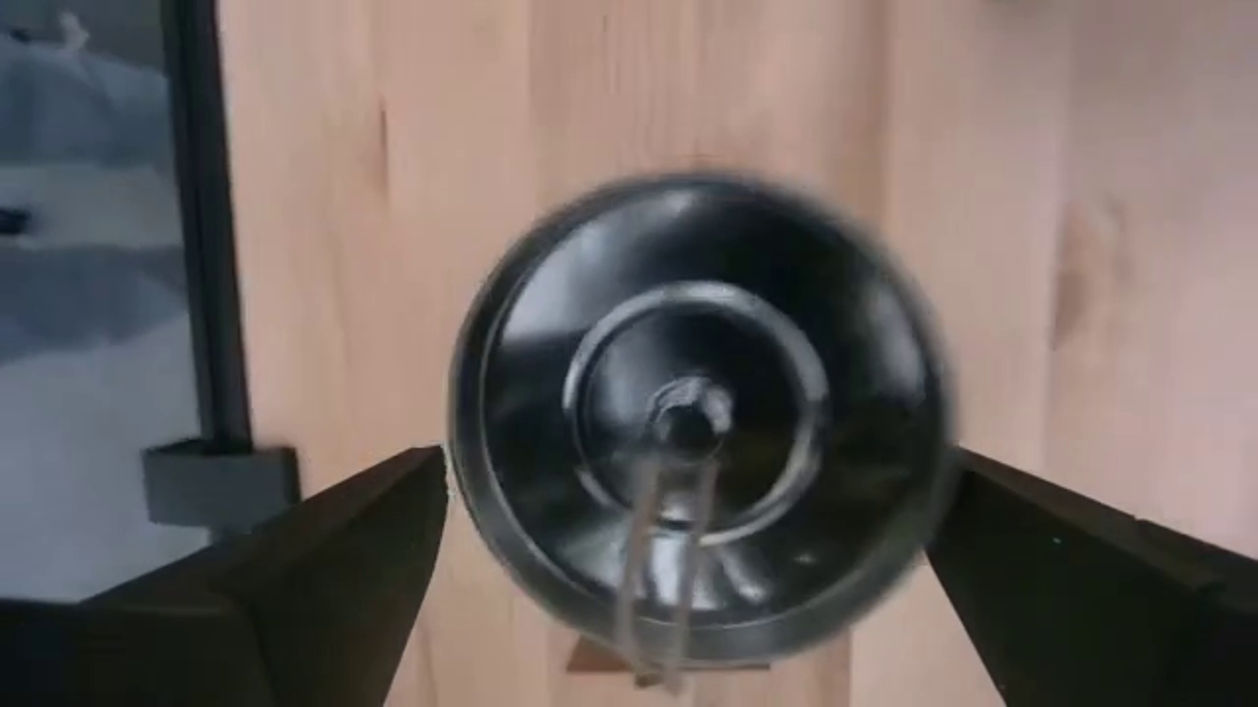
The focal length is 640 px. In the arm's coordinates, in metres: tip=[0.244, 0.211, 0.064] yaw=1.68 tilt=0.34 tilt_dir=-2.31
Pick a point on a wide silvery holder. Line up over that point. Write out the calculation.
Wide silvery holder: at (661, 513)
Spot straight below the gripper: (688, 460)
Offset right in the image ≈ -0.004 m
Offset up in the image ≈ -0.010 m
Image right, in the arm's axes = (cos(yaw), sin(yaw)) = (cos(1.68), sin(1.68)) = (-0.109, 0.994)
Image up, in the arm's axes = (-sin(yaw), cos(yaw)) = (-0.994, -0.109)
Move = offset right * image right + offset up * image up = -0.004 * (-0.109, 0.994) + (-0.010) * (-0.994, -0.109) = (0.010, -0.003) m
New position = tip + move = (0.244, 0.211) + (0.010, -0.003) = (0.254, 0.208) m
Length of the move = sqrt(0.010^2 + (-0.003)^2) = 0.010 m
Lined up before moving (within 0.02 m)? 0.010 < 0.02, so yes
